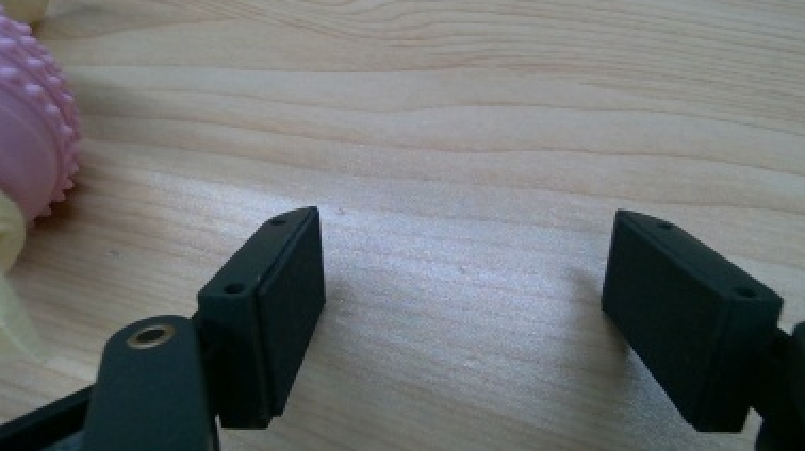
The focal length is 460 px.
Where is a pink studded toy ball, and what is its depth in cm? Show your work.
Pixel: (28, 126)
Edges: (27, 26), (27, 220)
Size in pixels = 220 - 26 = 194 px
True size ≈ 4.1 cm
Depth = focal length × true size / size in pixels = 460 × 4.1 / 194 = 9.7 cm
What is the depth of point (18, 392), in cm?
9.3
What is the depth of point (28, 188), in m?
0.094
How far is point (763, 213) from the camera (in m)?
0.114
